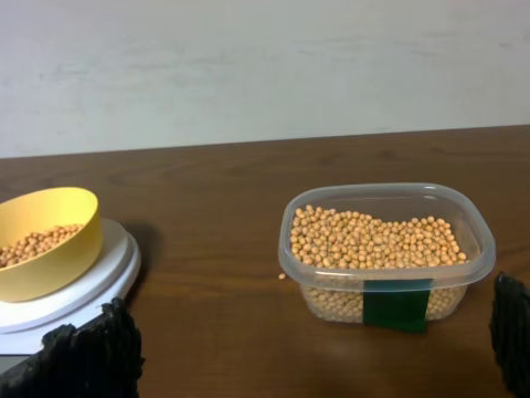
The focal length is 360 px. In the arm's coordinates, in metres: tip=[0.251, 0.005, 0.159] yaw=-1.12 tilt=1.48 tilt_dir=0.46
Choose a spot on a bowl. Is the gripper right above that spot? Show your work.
Bowl: pixel (55, 206)
Spot straight below the gripper: below the image
Error right in the image: about -0.254 m
Error up in the image: about 0.237 m
Image right, in the arm's axes = (cos(yaw), sin(yaw)) = (cos(-1.12), sin(-1.12)) = (0.436, -0.900)
Image up, in the arm's axes = (-sin(yaw), cos(yaw)) = (0.900, 0.436)
Move = error right * image right + error up * image up = -0.254 * (0.436, -0.900) + 0.237 * (0.900, 0.436) = (0.103, 0.332) m
New position = tip + move = (0.251, 0.005) + (0.103, 0.332) = (0.354, 0.337) m
Length of the move = sqrt(0.103^2 + 0.332^2) = 0.348 m
Lined up (within 0.02 m)? 0.348 >= 0.02, so no
